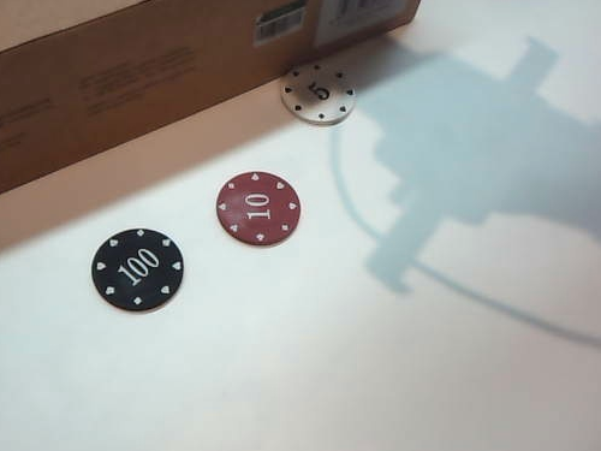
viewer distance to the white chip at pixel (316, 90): 27.9cm
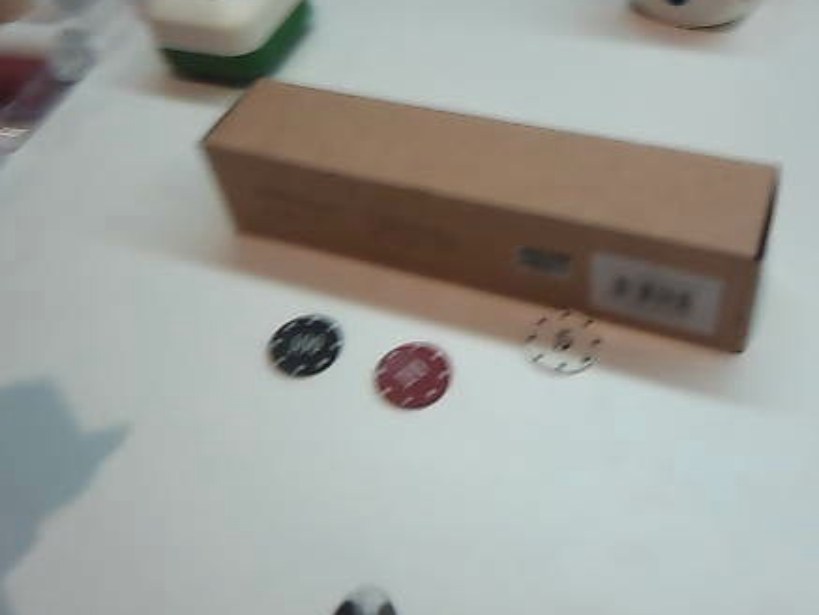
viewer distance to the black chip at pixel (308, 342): 44.6cm
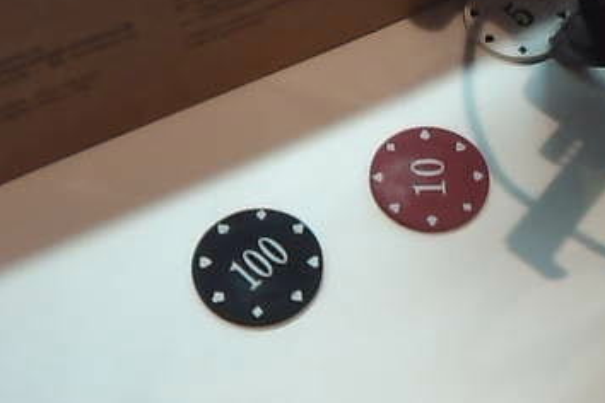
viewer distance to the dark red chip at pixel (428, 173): 24.8cm
